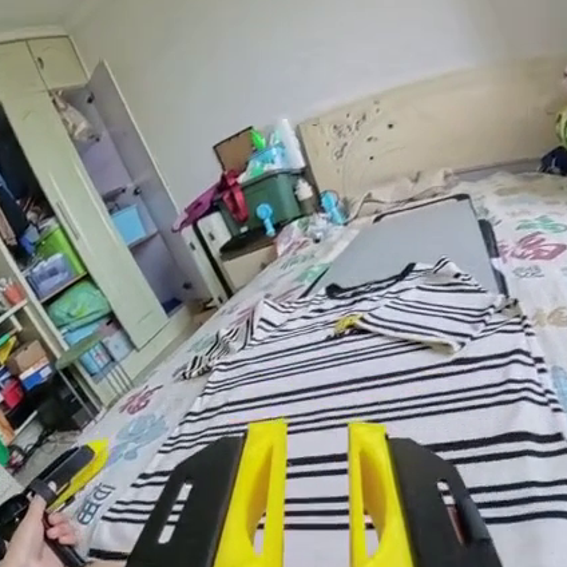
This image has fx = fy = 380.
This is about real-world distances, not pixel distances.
line length the spot at pixel (305, 387) to the spot at pixel (554, 411)	0.5 m
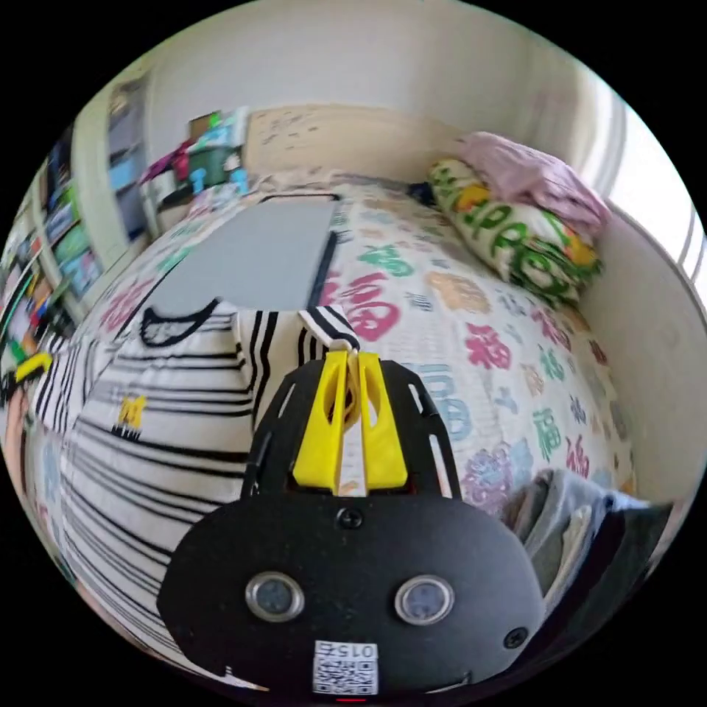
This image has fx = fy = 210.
line length the spot at pixel (185, 329) to the spot at pixel (521, 335)	1.0 m
